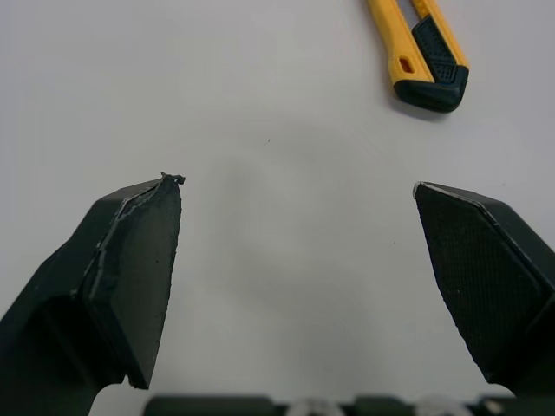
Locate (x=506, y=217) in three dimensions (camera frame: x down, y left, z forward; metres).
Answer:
(0.002, -0.046, 0.067)

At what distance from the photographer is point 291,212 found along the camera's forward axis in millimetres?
130

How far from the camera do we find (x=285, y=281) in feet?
0.395

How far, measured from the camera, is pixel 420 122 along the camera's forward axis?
0.479 ft

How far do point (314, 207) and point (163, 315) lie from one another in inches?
2.74

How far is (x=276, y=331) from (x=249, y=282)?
1.9cm

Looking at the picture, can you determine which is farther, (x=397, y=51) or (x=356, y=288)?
(x=397, y=51)

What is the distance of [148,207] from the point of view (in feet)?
0.238

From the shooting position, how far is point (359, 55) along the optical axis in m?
0.156

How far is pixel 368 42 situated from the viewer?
0.160m

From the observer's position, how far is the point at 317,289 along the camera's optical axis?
117 mm

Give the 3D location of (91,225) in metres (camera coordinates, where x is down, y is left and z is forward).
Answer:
(0.004, 0.035, 0.063)

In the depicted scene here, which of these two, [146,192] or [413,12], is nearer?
[146,192]

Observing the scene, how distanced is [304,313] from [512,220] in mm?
69

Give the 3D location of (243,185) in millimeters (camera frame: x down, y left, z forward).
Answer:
(-8, 13, 136)

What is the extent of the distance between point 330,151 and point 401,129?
0.107 ft

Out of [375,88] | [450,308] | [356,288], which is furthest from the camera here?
[375,88]

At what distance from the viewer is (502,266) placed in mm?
63

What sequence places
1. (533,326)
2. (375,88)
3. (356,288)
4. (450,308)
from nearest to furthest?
(533,326)
(450,308)
(356,288)
(375,88)

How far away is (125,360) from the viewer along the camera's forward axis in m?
0.061

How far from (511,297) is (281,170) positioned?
0.092 meters

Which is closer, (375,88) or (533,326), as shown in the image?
(533,326)

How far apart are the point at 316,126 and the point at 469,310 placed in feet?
0.311
